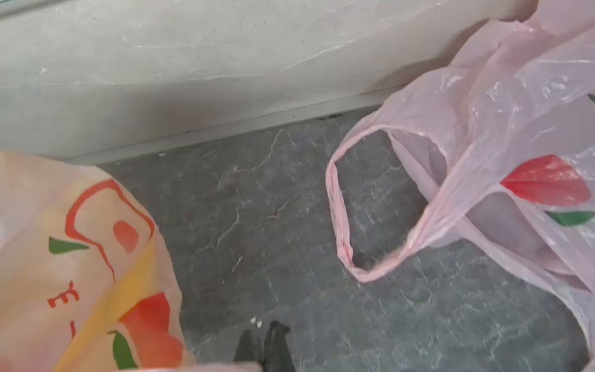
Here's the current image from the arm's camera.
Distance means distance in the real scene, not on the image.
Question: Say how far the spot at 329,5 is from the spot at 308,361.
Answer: ~31.7 centimeters

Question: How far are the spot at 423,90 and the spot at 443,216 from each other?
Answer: ~12.3 centimeters

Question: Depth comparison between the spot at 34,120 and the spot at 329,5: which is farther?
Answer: The spot at 34,120

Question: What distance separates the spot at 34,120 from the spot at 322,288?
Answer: ~39.9 centimeters

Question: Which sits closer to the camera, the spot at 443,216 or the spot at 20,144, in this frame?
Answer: The spot at 443,216

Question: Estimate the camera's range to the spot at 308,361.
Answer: ~35.7 centimeters

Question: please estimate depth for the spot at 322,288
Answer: ~38.0 centimeters

